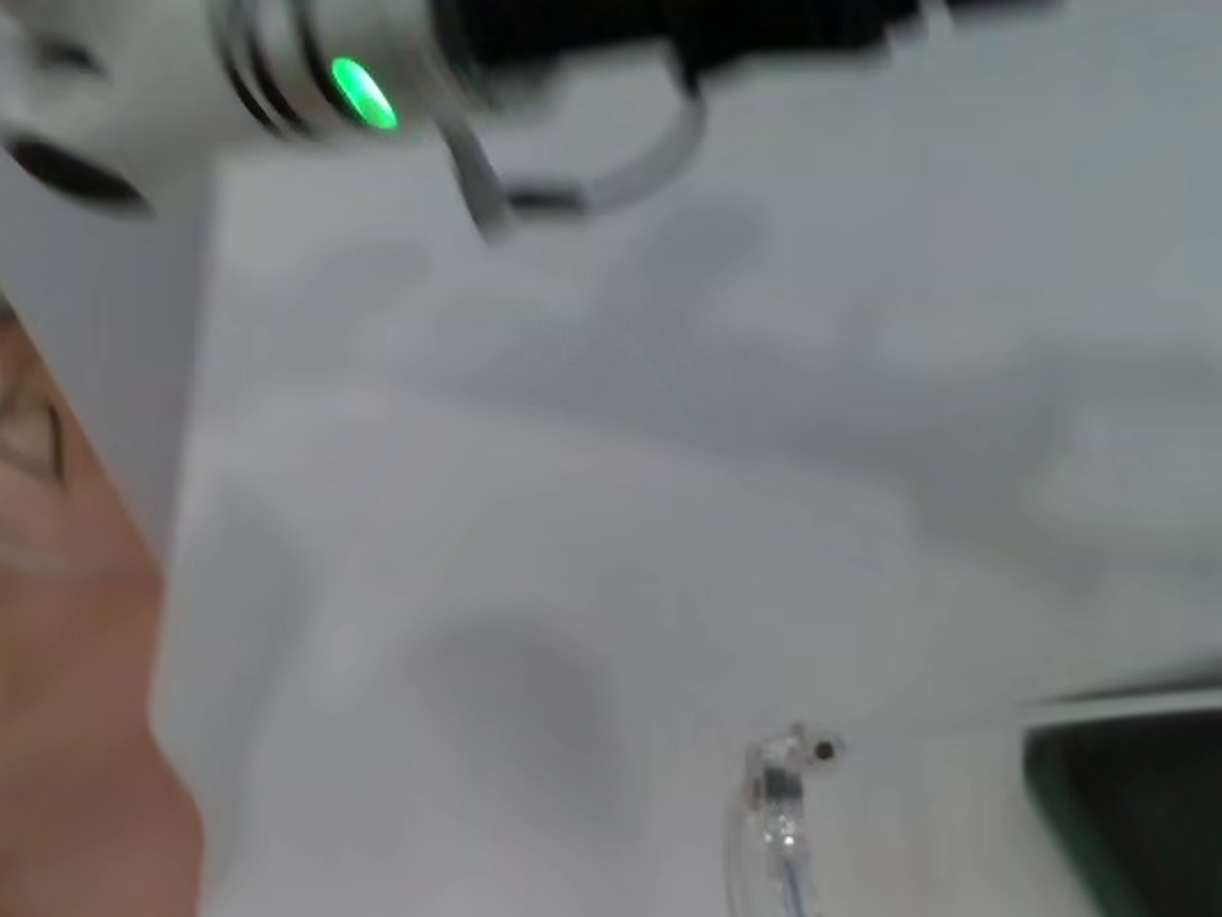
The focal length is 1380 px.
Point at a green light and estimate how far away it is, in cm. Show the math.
Position in the image: (367, 99)
Endpoints: (337, 60), (390, 129)
Size in the image = sqrt((390 - 337)^2 + (129 - 60)^2) = 87 px
True size: about 2.2 cm
Depth = focal length * true size / size in the image = 1380 * 2.2 / 87 = 34.9 cm
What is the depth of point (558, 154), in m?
0.64
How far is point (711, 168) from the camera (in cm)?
60.7
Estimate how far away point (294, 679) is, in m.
0.43
